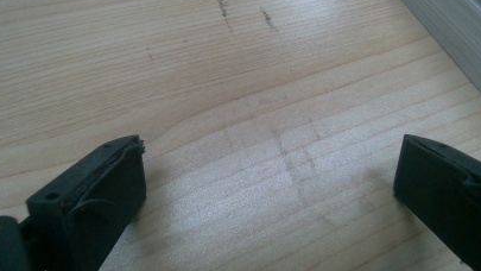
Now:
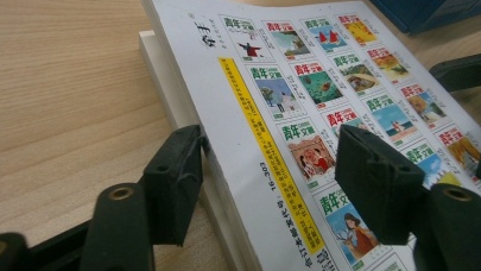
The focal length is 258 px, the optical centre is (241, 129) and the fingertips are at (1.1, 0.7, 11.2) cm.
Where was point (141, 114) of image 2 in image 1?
[417, 47]
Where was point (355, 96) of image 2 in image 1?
out of view
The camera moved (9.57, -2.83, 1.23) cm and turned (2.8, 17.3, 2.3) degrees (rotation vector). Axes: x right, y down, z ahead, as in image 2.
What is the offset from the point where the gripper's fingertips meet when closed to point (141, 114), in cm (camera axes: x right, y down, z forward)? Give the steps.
Match in image 1: (417, 47)
Lens distortion: small
Without the rotation = (417, 47) rotated by (-2.8, -17.3, -2.3) degrees = (316, 66)
Disparity in x = 316 − 141 = 175 px
Pixels from centre = 316 − 241 = 75 px
Depth = (focal length × move right − pixels from centre × move ahead) ÷ disparity = (258 × 9.57 − 75 × 1.23) ÷ 175 = (2469.06 − 92.25) ÷ 175 = 2376.81 ÷ 175 = 13.6 cm
Right of the camera = (x − centre x) × depth ÷ focal length = (141 − 241) × 13.6 ÷ 258 = -5.3 cm
Down from the camera = (y − centre y) × depth ÷ focal length = (114 − 129) × 13.6 ÷ 258 = -0.8 cm
Offset = (right, down, depth) − fingertips = (-5.3, -0.8, 13.6) − (1.1, 0.7, 11.2) = (-6.4, -1.5, 2.4) cm
Between the fingers? no
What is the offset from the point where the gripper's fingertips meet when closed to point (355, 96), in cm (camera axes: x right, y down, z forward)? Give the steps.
Match in image 1: out of view, so can't triangulate
Depth by eye ≈ 15.4 cm
Right of the camera = (x − centre x) × depth ÷ focal length = (355 − 241) × 15.4 ÷ 258 = 6.8 cm
Down from the camera = (y − centre y) × depth ÷ focal length = (96 − 129) × 15.4 ÷ 258 = -2.0 cm
Offset = (right, down, depth) − fingertips = (6.8, -2.0, 15.4) − (1.1, 0.7, 11.2) = (5.7, -2.7, 4.2) cm
Between the fingers? no
